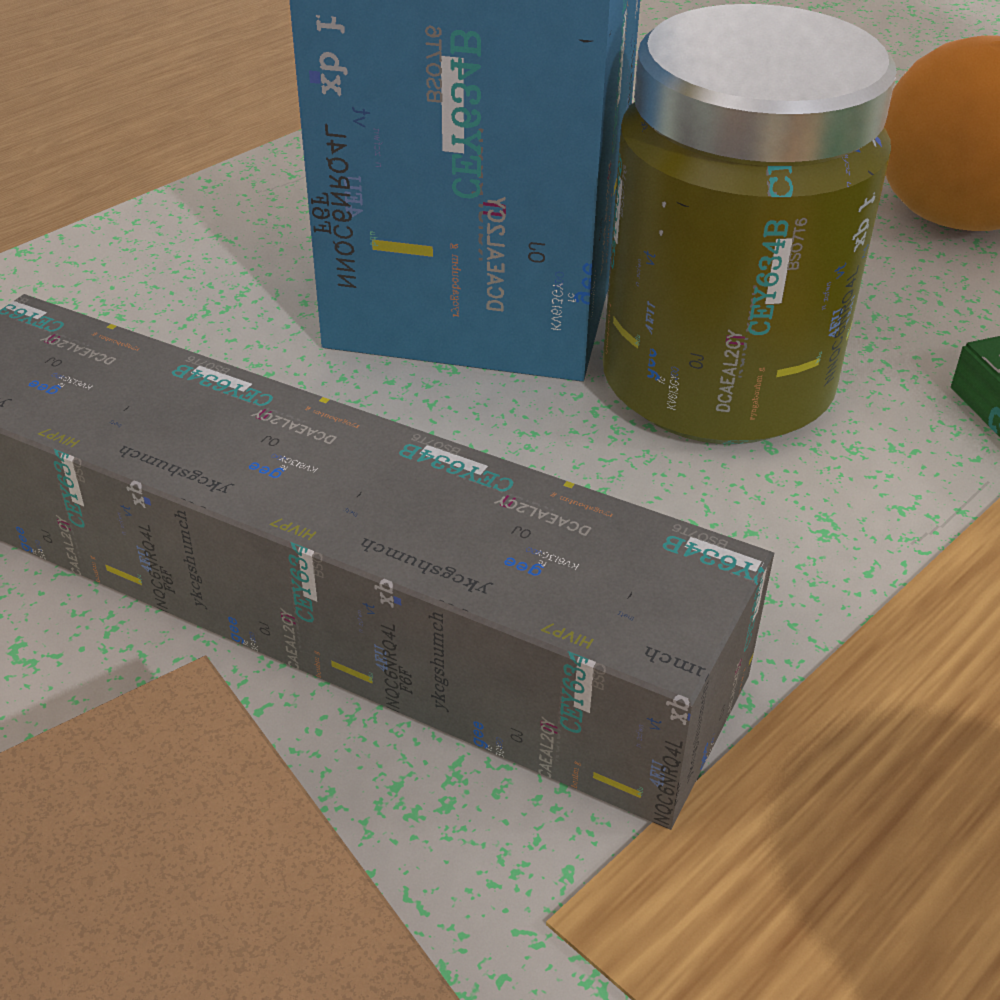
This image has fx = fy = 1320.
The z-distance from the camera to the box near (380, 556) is 252 millimetres.
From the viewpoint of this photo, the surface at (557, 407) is 352 millimetres away.
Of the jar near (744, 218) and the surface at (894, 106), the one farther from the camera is the surface at (894, 106).
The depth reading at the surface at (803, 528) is 317 millimetres.
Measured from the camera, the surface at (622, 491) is 327 millimetres away.
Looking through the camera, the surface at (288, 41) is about 2477 millimetres away.
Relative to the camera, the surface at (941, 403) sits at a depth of 355 millimetres.
